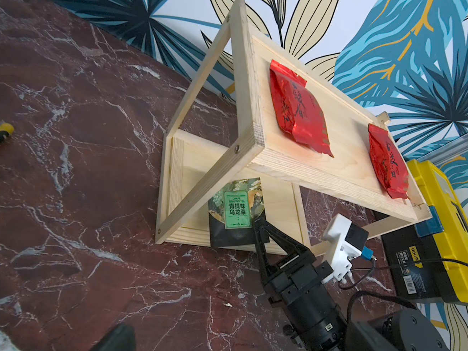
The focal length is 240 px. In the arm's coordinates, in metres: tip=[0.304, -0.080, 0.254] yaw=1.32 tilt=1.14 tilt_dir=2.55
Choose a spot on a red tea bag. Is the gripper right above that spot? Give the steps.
Red tea bag: pixel (299, 113)
Where the gripper would land: (108, 347)
Error right in the picture ≈ 0.070 m
Error up in the picture ≈ 0.172 m
Picture right, in the arm's axes = (cos(yaw), sin(yaw)) = (cos(1.32), sin(1.32)) = (0.248, 0.969)
Picture up, in the arm's axes = (-sin(yaw), cos(yaw)) = (-0.969, 0.248)
Move = error right × picture right + error up × picture up = 0.070 × (0.248, 0.969) + 0.172 × (-0.969, 0.248) = (-0.149, 0.110) m
Goal = tip + move = (0.304, -0.080) + (-0.149, 0.110) = (0.155, 0.030) m
Distance to move = √((-0.149)² + 0.110²) = 0.185 m
Lined up (within 0.02 m)? 0.185 ≥ 0.02, so no
